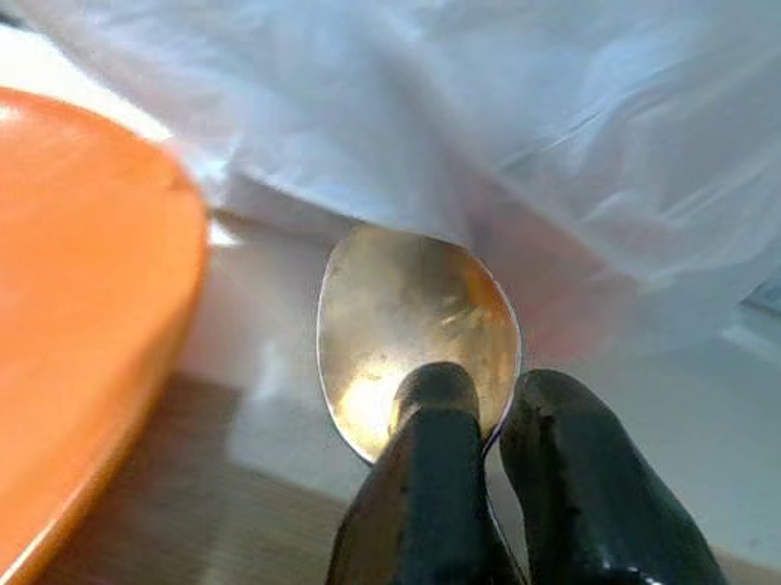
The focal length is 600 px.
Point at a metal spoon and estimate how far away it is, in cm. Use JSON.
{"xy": [417, 329], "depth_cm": 12.0}
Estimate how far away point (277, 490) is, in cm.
10.3
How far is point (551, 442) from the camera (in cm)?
7.2
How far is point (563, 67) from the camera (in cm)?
9.4
